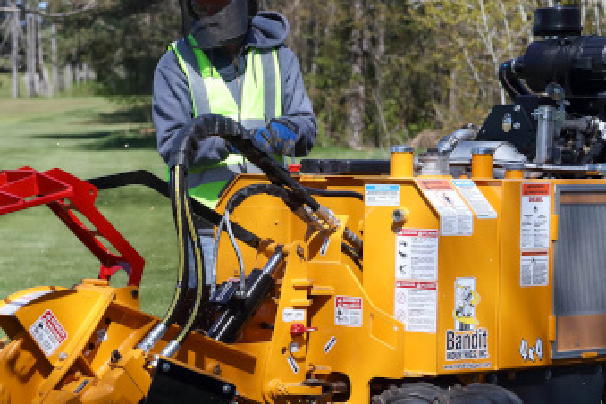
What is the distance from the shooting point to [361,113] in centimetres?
4011

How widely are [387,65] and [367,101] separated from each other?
4.44 feet

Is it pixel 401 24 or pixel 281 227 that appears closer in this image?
pixel 281 227

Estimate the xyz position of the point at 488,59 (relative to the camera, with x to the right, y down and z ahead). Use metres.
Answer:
(4.01, -3.06, 31.10)

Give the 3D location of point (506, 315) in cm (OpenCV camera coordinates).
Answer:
(89, 50, 627)

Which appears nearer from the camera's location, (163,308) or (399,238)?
(399,238)

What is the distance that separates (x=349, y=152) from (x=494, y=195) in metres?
28.9

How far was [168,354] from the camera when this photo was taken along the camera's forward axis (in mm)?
5483

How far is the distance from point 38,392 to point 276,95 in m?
1.81

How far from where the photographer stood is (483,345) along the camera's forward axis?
244 inches

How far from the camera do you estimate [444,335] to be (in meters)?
6.06

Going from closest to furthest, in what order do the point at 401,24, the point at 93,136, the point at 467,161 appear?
the point at 467,161 → the point at 401,24 → the point at 93,136

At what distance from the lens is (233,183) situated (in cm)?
647

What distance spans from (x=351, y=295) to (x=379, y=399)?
46 cm

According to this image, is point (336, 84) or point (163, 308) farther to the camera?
point (336, 84)

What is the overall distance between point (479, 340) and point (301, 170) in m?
1.27

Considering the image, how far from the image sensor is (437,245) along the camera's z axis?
6.02 m

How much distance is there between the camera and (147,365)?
222 inches

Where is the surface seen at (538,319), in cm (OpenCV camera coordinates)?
(106, 53, 644)

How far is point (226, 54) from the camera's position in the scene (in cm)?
672

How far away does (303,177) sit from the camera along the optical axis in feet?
21.7

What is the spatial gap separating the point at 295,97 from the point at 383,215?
99 cm

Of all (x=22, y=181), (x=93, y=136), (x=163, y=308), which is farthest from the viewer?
(x=93, y=136)
